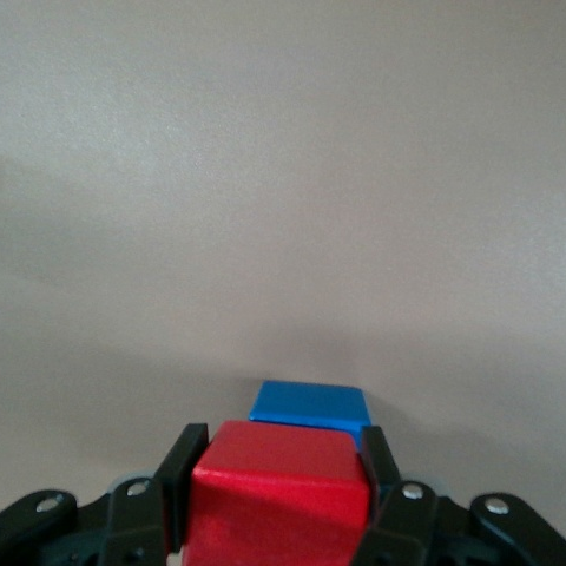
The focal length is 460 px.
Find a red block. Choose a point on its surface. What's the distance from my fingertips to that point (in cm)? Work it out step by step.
Where the fingertips would meet: at (287, 451), depth: about 16.4 cm
Red block: at (281, 506), depth: about 12.6 cm
Ahead = object depth - fingertip depth = 12.6 - 16.4 = -3.8 cm
Right of the fingertips: about 0.1 cm
Down from the fingertips: about 0.2 cm
Straight-line distance = sqrt(ahead^2 + right^2 + down^2) = sqrt((-3.8)^2 + 0.1^2 + 0.2^2) = 3.8 cm
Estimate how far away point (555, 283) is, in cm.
22.2
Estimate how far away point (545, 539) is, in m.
0.096
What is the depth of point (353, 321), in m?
0.223
